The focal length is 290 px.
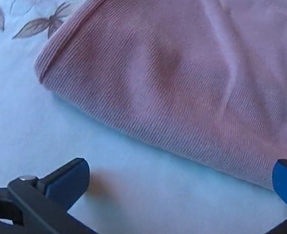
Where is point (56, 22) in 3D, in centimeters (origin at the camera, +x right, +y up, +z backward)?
(-6.6, 6.8, -20.2)

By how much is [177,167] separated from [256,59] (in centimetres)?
12.3

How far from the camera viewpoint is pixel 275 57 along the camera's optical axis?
238 mm

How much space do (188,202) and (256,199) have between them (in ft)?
0.16

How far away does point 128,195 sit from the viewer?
0.16m

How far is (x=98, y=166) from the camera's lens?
0.528ft

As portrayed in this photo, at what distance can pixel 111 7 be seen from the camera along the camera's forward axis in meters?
0.19

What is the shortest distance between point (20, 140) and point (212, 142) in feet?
0.39

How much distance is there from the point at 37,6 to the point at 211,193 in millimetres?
181

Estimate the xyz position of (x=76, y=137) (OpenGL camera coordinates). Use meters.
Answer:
(-0.039, -0.012, -0.165)

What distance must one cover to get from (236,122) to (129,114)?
77 mm

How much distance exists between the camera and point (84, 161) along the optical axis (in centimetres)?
13.6

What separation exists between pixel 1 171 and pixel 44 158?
0.086ft

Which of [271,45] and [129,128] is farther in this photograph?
[271,45]

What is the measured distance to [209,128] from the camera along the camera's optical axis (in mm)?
187

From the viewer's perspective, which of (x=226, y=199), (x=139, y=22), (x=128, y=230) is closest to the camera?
(x=128, y=230)

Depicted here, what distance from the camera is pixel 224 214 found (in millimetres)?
165

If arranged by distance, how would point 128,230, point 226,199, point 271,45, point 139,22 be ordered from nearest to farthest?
point 128,230
point 226,199
point 139,22
point 271,45

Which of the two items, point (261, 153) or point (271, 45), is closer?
point (261, 153)

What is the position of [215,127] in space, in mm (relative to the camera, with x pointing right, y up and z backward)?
(48, -7, -189)

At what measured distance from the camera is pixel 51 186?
0.11 metres

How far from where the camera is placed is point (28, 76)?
17.4 centimetres
